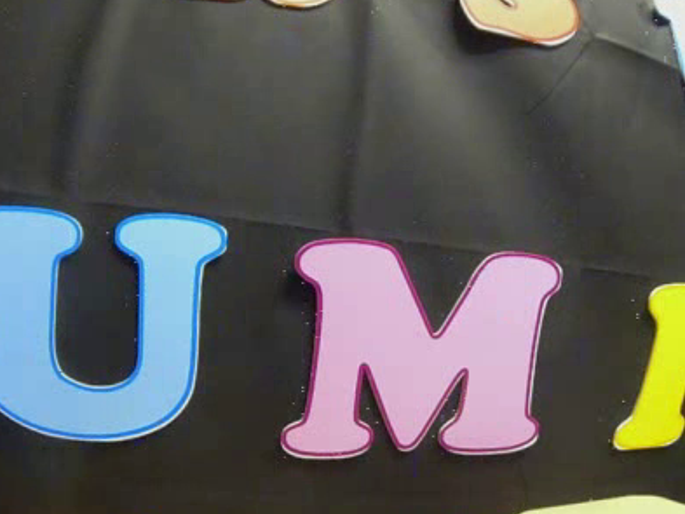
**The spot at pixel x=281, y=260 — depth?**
622 mm

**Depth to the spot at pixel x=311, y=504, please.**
623 mm

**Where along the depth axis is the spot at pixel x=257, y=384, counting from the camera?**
617 mm

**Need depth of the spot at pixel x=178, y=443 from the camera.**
603 mm

